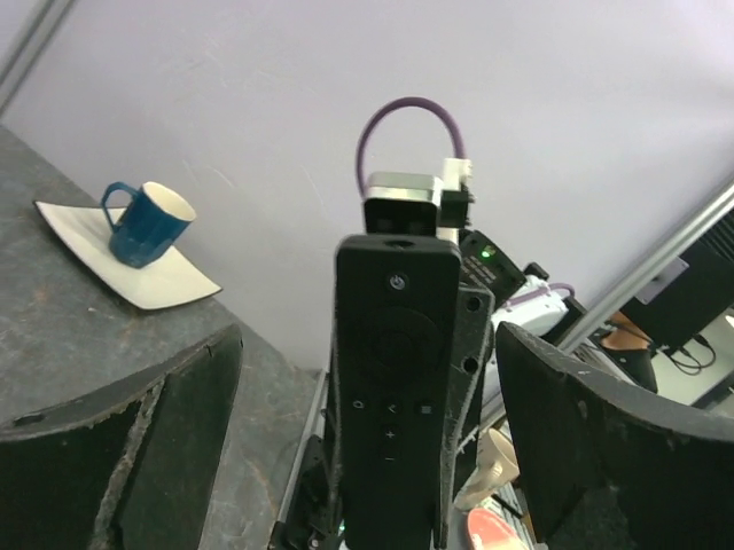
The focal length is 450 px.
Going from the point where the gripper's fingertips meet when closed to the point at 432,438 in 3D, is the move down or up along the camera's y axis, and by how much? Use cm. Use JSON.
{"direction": "down", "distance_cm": 3.9}

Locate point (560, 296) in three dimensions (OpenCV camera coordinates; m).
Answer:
(0.225, 0.024, 0.541)

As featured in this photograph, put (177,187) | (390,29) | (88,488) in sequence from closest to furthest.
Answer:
(88,488) → (390,29) → (177,187)

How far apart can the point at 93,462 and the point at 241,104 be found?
0.771 metres

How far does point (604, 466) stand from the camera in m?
0.079

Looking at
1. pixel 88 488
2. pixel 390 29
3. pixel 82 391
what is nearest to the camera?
pixel 88 488

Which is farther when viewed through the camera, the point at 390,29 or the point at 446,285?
the point at 390,29

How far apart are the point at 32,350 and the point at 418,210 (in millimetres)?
435

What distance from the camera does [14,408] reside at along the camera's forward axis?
39.1 cm

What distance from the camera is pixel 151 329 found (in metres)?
0.605

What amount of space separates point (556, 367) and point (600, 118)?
78.4 cm

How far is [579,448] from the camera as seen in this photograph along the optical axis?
0.088 metres

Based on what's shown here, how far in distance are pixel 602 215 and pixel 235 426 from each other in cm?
69.0

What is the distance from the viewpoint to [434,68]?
0.731 meters

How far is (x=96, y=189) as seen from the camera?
0.783 m

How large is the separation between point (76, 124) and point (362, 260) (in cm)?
84.4

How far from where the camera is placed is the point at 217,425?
126 millimetres

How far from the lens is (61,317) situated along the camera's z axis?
50.6cm

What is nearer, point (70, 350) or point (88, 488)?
point (88, 488)

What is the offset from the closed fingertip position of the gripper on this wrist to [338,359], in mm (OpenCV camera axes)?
(-9, 8, -2)

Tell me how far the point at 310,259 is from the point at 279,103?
270 millimetres

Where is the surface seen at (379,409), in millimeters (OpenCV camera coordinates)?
(2, 46, 155)

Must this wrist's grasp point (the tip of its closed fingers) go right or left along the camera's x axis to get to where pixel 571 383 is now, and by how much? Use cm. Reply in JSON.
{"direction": "right", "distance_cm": 4.3}

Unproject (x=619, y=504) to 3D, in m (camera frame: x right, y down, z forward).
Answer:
(0.041, 0.038, 0.074)

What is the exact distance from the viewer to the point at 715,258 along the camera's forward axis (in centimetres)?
86.9

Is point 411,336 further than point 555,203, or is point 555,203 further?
point 555,203

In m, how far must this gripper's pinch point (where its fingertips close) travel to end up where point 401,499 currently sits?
0.072
